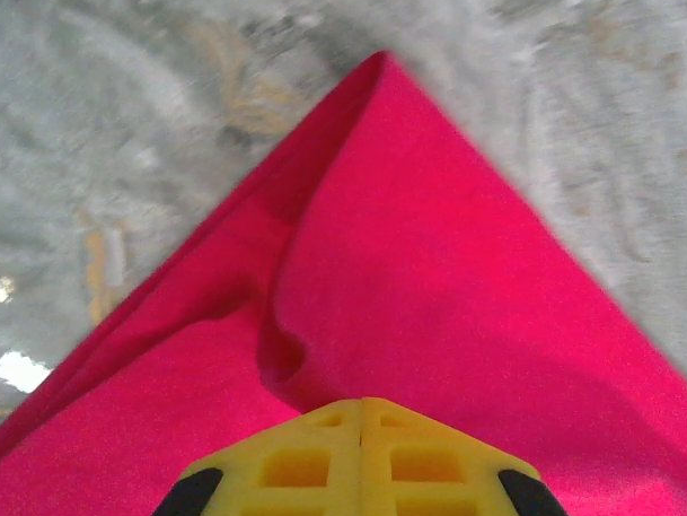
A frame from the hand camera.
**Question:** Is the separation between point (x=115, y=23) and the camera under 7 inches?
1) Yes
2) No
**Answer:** 1

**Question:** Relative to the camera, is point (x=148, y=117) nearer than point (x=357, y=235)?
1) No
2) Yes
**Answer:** 2

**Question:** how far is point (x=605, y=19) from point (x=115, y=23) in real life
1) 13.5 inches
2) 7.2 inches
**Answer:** 2

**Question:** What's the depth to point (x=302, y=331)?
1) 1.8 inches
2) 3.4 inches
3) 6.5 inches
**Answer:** 3

